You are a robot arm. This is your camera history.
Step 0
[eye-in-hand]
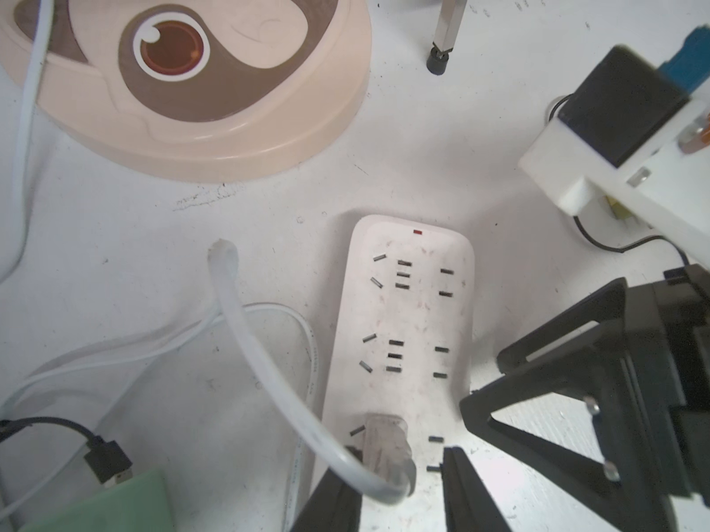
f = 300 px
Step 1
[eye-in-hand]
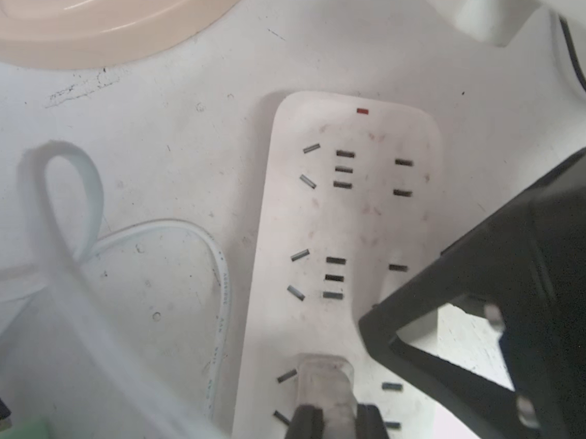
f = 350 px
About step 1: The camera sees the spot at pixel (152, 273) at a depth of 6.4 inches.
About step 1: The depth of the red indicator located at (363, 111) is 6.1 inches.
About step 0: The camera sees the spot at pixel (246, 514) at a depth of 6.1 inches.
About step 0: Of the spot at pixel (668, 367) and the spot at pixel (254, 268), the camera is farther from the spot at pixel (254, 268).
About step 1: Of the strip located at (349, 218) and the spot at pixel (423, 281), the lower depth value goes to the spot at pixel (423, 281).
